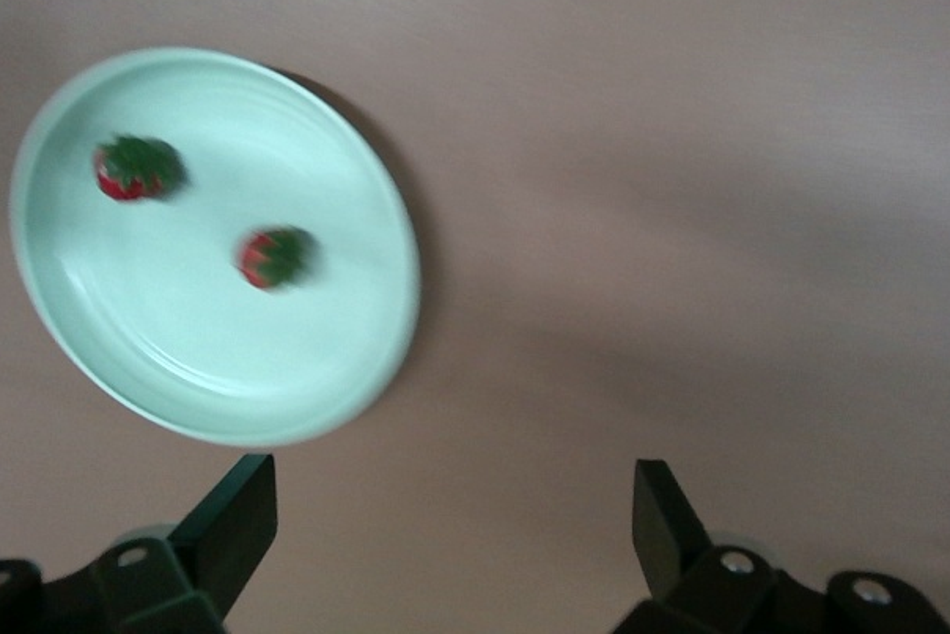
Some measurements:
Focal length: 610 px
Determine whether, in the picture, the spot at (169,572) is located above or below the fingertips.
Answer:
Below
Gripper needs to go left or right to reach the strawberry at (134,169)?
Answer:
Left
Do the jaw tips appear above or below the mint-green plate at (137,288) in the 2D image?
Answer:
Below
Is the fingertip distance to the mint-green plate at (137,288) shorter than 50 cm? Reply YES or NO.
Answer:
YES
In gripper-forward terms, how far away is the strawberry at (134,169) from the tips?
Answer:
12.8 cm
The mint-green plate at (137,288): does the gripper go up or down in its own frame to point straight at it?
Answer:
Up
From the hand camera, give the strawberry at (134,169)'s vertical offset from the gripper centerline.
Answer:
Up: 9.5 cm
